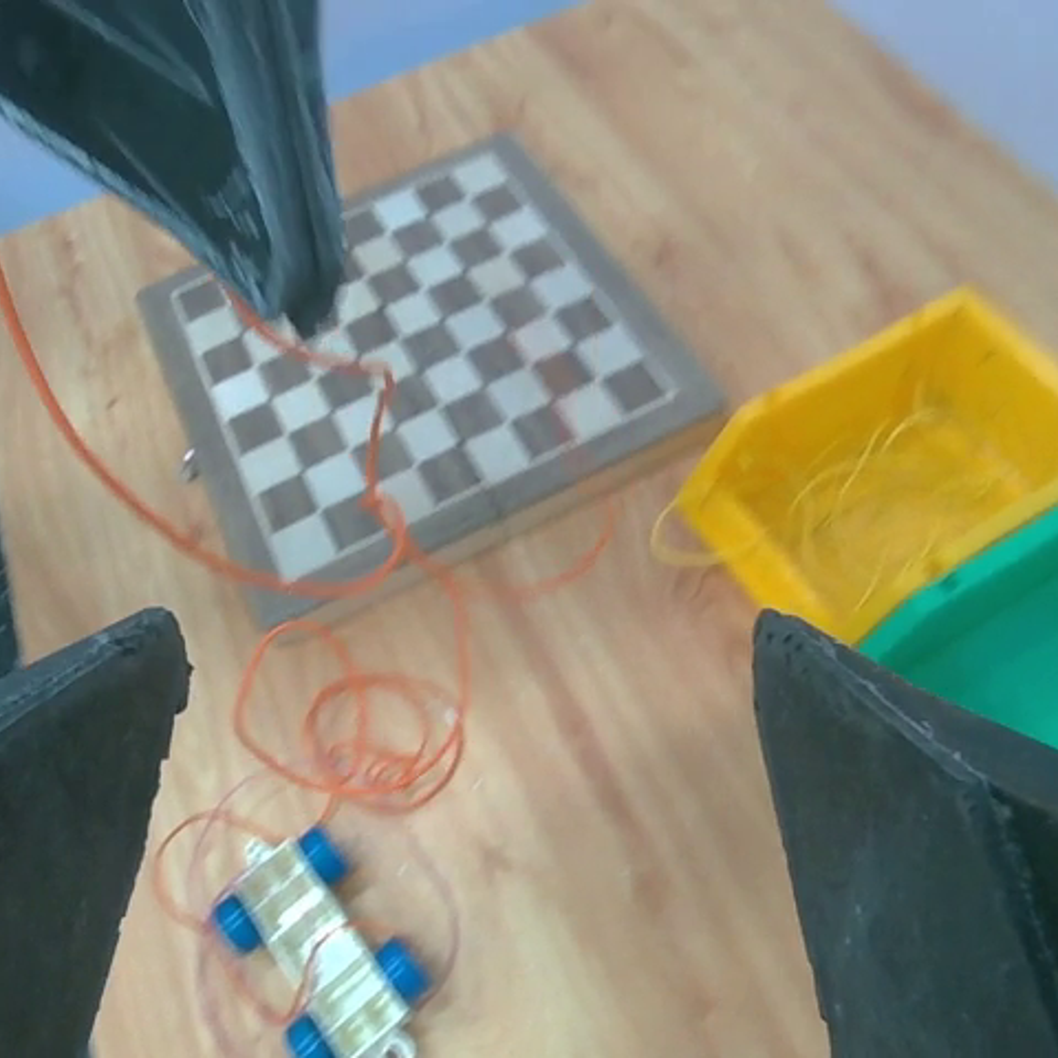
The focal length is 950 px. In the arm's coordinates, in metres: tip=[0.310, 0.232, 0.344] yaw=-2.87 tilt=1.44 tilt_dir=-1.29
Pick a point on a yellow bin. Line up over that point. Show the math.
Yellow bin: at (918, 446)
Where the gripper would land: (553, 952)
Offset right in the picture ≈ 0.211 m
Offset up in the picture ≈ 0.253 m
Picture right, in the arm's axes = (cos(yaw), sin(yaw)) = (cos(-2.87), sin(-2.87)) = (-0.963, -0.268)
Picture up, in the arm's axes = (-sin(yaw), cos(yaw)) = (0.268, -0.963)
Move = offset right * picture right + offset up * picture up = 0.211 * (-0.963, -0.268) + 0.253 * (0.268, -0.963) = (-0.135, -0.300) m
Target = tip + move = (0.310, 0.232) + (-0.135, -0.300) = (0.175, -0.068) m
Distance to move = sqrt((-0.135)^2 + (-0.300)^2) = 0.329 m
Lined up already (within 0.02 m)? 0.329 >= 0.02, so no
